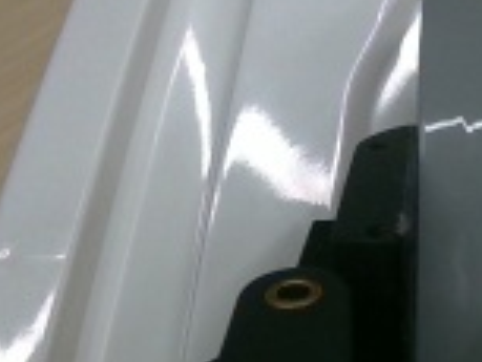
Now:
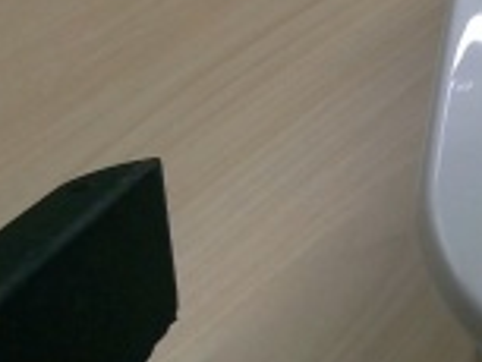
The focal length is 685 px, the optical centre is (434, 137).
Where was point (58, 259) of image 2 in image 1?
on the gripper
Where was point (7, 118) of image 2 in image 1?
out of view
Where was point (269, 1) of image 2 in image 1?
hidden
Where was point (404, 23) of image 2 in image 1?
hidden
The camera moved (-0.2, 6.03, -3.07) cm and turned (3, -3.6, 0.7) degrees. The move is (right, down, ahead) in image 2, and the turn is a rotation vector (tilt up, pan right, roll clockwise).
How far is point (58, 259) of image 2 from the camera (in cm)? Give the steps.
Match in image 1: it moves with the camera, so can't triangulate
Estimated depth ≈ 6.7 cm
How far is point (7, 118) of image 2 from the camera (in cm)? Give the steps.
Match in image 1: out of view, so can't triangulate
Estimated depth ≈ 31.7 cm
